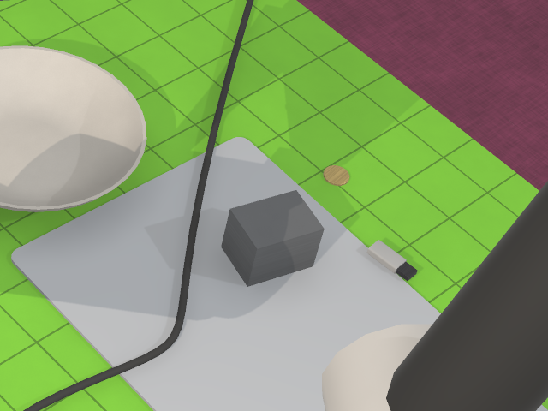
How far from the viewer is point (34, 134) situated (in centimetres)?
132.3

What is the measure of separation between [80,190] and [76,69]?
0.386 ft

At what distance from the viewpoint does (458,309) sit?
859 millimetres

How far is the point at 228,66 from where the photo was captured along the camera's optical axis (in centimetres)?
141.7

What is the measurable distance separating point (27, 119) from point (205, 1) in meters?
0.232

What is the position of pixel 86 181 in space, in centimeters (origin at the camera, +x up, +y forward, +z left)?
(1.9, 129.5, 14.7)

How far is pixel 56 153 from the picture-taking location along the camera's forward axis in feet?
4.308

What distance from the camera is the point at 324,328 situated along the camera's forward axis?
1240 millimetres

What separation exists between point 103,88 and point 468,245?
32.2 cm

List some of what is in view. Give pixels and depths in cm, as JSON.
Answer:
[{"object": "coin", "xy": [336, 175], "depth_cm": 135.5}]

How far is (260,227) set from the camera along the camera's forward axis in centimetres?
123.9

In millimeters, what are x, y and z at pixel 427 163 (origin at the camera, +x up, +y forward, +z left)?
(36, 1389, -129)

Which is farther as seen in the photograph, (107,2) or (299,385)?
(107,2)

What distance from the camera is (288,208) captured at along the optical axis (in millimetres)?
1258

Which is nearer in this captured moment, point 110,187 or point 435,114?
point 110,187

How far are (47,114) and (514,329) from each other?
0.612m

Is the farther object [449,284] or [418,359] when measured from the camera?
[449,284]

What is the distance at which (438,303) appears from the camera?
128.1 centimetres
